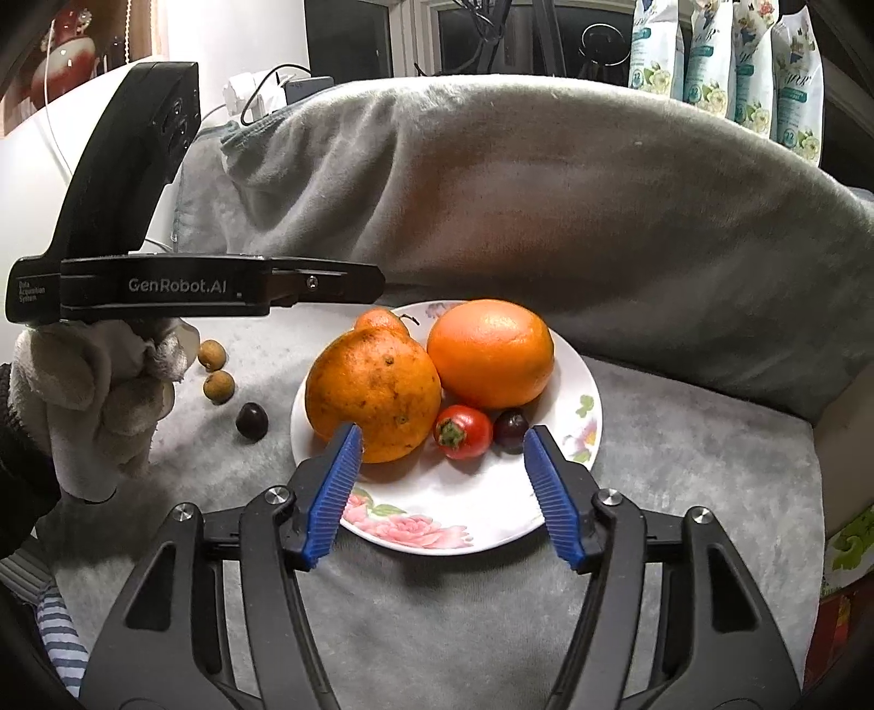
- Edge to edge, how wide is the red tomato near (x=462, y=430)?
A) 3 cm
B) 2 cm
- A)
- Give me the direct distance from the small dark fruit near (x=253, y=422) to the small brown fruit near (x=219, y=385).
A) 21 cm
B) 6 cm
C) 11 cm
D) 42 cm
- B)
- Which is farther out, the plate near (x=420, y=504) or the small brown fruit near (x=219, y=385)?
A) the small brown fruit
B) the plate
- A)
